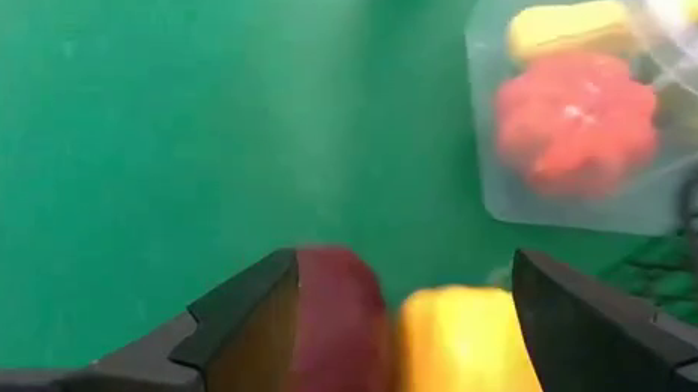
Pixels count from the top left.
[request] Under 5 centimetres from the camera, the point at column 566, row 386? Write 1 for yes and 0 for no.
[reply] 0
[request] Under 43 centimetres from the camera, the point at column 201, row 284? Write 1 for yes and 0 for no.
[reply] 1
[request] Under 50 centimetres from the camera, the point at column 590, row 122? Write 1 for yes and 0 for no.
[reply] 1
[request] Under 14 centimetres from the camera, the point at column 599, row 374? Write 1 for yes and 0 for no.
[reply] 1
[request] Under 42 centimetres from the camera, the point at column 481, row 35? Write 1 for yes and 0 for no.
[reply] 1
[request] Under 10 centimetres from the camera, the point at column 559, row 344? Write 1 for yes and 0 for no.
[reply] 1
